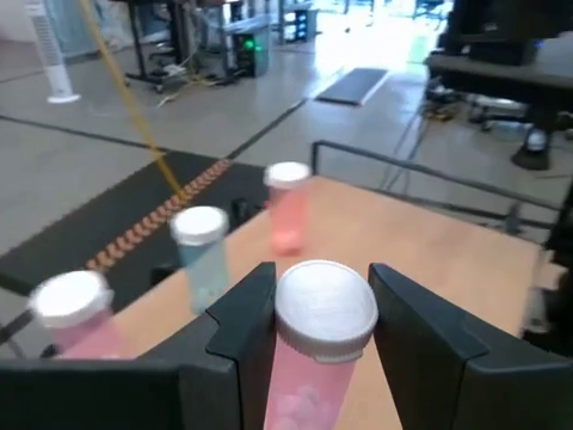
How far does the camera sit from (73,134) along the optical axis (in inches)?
118.76

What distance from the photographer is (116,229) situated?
197.2 cm

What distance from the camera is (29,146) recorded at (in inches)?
111.17

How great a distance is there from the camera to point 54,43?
3481 mm

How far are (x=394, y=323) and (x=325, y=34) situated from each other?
239.57 inches

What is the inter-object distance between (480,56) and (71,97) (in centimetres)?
395.0

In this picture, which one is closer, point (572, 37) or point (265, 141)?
point (572, 37)

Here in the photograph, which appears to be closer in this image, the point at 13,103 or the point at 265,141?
the point at 265,141

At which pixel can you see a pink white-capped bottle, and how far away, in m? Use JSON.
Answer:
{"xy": [320, 309], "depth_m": 0.091}

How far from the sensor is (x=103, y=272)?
1.706m

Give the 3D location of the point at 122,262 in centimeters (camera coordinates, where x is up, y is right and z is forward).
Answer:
(-21.6, -75.1, 175.8)

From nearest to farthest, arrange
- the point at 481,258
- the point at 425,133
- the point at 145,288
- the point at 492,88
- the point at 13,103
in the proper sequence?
1. the point at 481,258
2. the point at 492,88
3. the point at 145,288
4. the point at 425,133
5. the point at 13,103

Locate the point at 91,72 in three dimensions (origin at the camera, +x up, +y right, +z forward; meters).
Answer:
(1.646, -2.252, 4.438)

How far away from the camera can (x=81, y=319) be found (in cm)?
15.2

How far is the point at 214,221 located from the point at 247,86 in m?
4.062

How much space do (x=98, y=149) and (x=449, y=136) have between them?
264.6 centimetres

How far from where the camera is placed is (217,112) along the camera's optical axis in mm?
3402

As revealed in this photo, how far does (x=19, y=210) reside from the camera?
2128mm
